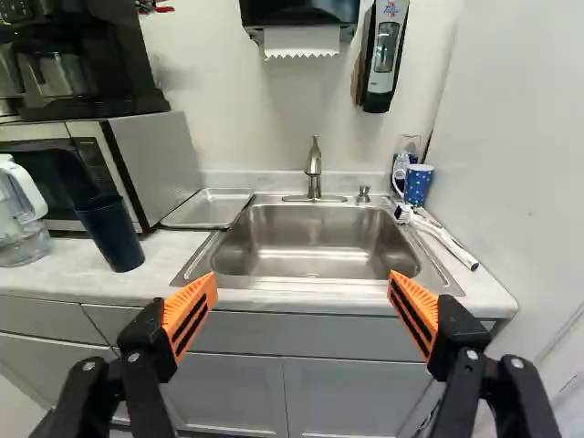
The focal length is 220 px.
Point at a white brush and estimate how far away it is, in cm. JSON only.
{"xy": [404, 213], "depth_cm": 68.0}
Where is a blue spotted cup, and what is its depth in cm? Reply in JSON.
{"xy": [418, 173], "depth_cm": 72.6}
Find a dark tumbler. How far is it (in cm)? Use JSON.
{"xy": [104, 216], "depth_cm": 43.8}
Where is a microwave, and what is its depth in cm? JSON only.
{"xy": [137, 157], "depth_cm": 56.6}
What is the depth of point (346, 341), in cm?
49.0
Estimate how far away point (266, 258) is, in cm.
85.8
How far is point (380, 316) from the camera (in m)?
0.444
